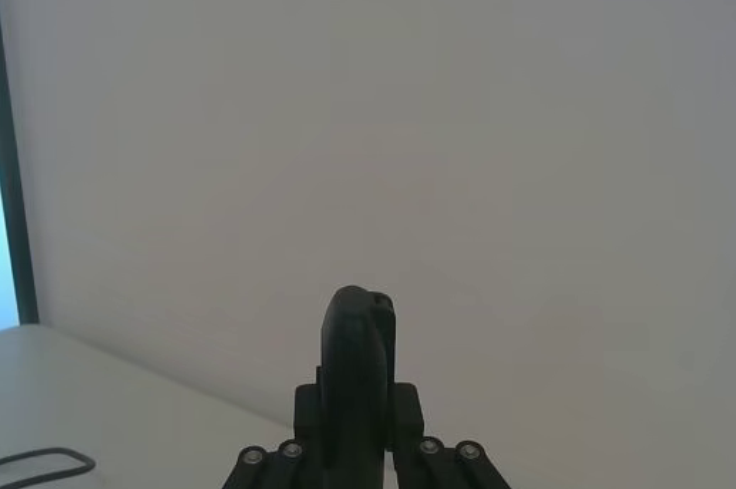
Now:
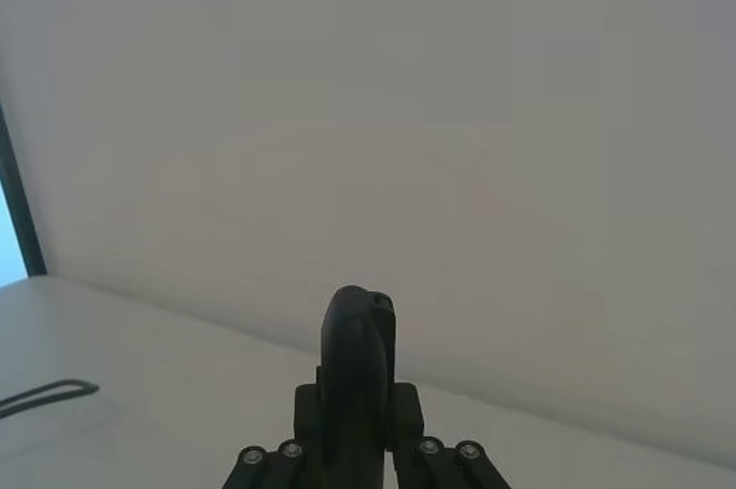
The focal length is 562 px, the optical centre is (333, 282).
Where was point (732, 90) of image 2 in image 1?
[712, 246]
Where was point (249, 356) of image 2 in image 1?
[238, 432]
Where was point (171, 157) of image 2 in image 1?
[181, 229]
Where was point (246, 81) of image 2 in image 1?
[265, 172]
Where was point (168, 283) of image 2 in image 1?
[162, 347]
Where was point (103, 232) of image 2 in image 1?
[102, 289]
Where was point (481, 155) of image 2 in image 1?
[481, 270]
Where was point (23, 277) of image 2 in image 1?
[14, 325]
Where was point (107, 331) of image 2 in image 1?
[97, 392]
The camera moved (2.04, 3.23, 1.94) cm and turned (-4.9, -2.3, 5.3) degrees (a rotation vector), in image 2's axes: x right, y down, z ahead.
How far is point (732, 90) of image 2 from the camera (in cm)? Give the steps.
Match in image 1: (712, 246)
Lens distortion: small
Corrected for the turn = (712, 246) rotated by (4.9, 2.3, -5.3) degrees = (743, 158)
Disparity in y = 158 - 90 = 68 px
Pixels from centre = 158 - 282 = -124 px
Depth = (focal length * move down - pixels from centre * move ahead) / disparity = (562 * 3.23 - (-124) * 1.94) / 68 = (1815.26 - (-240.56)) / 68 = 2055.82 / 68 = 30.2 cm
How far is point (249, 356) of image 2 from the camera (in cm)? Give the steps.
Match in image 1: (238, 432)
Lens distortion: small
Corrected for the turn = (238, 432) rotated by (4.9, 2.3, -5.3) degrees = (274, 388)
Disparity in y = 388 - 356 = 32 px
Pixels from centre = 388 - 282 = 106 px
Depth = (focal length * move down - pixels from centre * move ahead) / disparity = (562 * 3.23 - 106 * 1.94) / 32 = (1815.26 - 205.64) / 32 = 1609.62 / 32 = 50.3 cm
